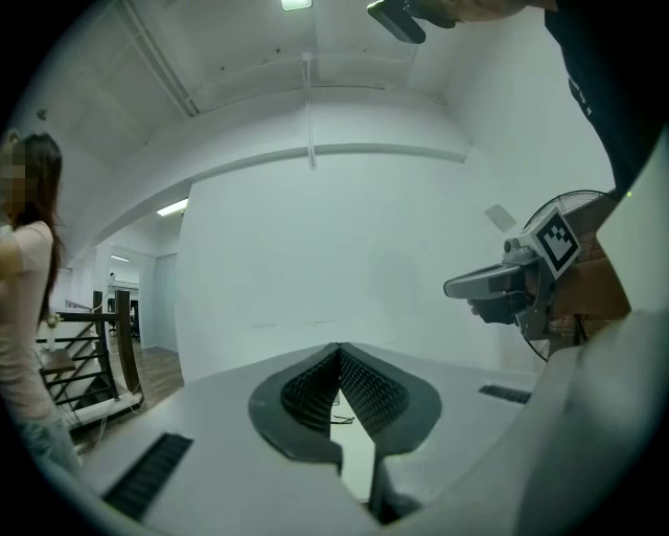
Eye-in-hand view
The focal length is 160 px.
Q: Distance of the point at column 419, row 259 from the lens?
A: Approximately 83.5 cm
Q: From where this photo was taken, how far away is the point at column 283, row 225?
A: Approximately 87.2 cm
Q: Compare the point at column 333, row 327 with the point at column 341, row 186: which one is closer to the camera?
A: The point at column 333, row 327
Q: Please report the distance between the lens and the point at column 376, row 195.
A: Approximately 90.9 cm
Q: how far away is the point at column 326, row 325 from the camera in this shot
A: Approximately 77.1 cm
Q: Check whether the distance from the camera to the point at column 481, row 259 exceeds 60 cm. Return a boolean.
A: True
